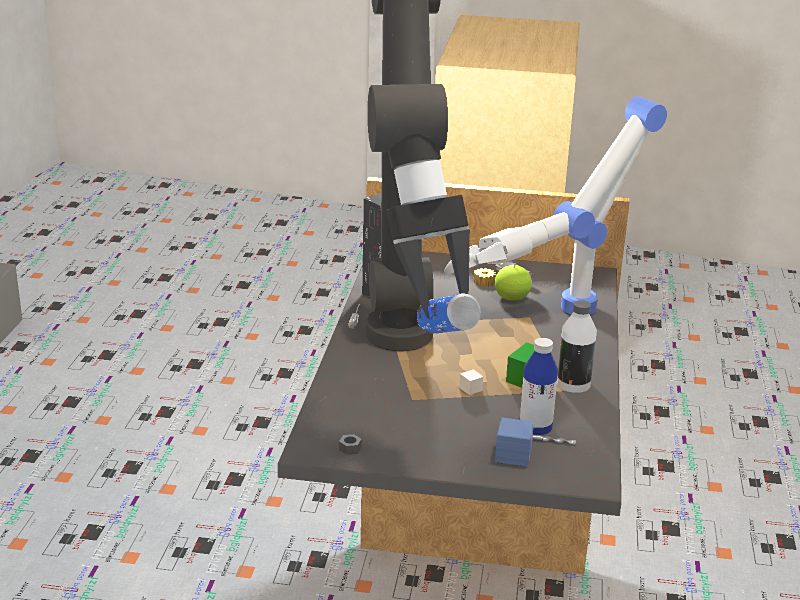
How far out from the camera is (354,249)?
4.72m

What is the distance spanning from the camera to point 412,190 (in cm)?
179.7

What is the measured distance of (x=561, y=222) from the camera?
228.5 cm

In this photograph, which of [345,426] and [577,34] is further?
[577,34]

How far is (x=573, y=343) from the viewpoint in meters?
2.12

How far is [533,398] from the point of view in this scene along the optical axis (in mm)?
2005

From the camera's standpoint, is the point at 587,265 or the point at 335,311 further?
the point at 335,311

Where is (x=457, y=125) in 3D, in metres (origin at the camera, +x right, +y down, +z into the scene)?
(0.156, -0.473, 3.296)

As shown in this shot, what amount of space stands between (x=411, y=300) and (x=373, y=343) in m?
0.12

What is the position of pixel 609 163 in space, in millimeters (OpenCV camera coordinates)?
(397, -259, 2306)

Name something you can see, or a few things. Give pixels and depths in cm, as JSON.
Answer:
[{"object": "can", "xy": [450, 314], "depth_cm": 175.9}, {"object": "cube", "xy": [514, 442], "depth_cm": 193.4}]

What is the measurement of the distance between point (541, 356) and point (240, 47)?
130.56 inches

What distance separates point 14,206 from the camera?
5004mm

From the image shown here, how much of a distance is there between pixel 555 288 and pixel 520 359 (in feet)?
1.37

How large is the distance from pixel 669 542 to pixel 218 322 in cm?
174.5

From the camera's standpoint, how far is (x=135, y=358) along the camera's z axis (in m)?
3.91

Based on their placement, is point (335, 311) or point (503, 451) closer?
point (503, 451)

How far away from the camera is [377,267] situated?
2241 mm
